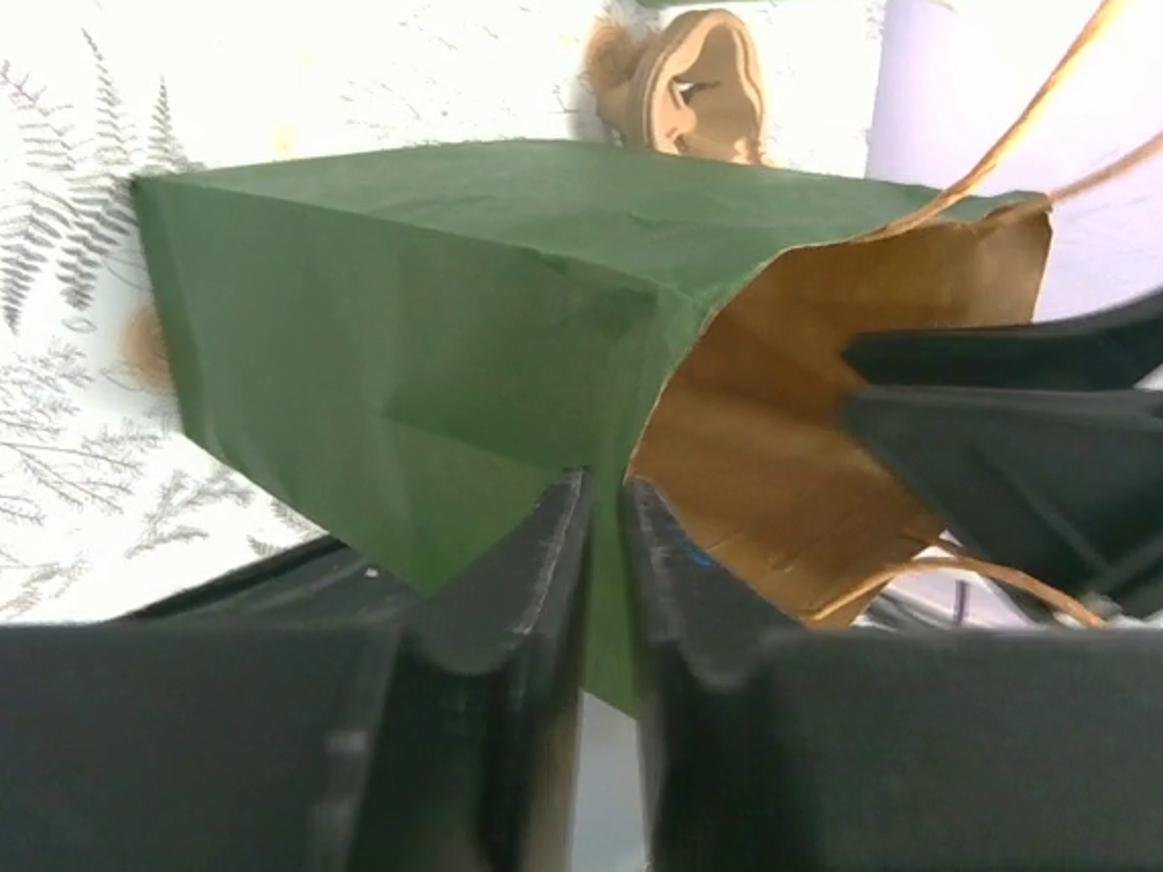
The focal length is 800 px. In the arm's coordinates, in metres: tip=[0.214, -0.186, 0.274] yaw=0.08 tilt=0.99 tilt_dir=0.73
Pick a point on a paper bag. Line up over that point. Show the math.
Paper bag: at (417, 332)
Going straight down, the gripper lands at: (95, 293)
Gap right in the picture ~ 0.012 m
Gap up in the picture ~ 0.015 m, ignoring height (the point only appears below the landing spot because of the viewpoint)
Picture right, in the arm's axes = (cos(yaw), sin(yaw)) = (cos(0.08), sin(0.08)) = (0.997, 0.080)
Picture up, in the arm's axes = (-sin(yaw), cos(yaw)) = (-0.080, 0.997)
Move = gap right * picture right + gap up * picture up = 0.012 * (0.997, 0.080) + 0.015 * (-0.080, 0.997) = (0.011, 0.016) m
New position = tip + move = (0.214, -0.186) + (0.011, 0.016) = (0.225, -0.170) m
Length of the move = sqrt(0.011**2 + 0.016**2) = 0.019 m
Lined up before the move (within 0.02 m)? 0.019 < 0.02, so yes
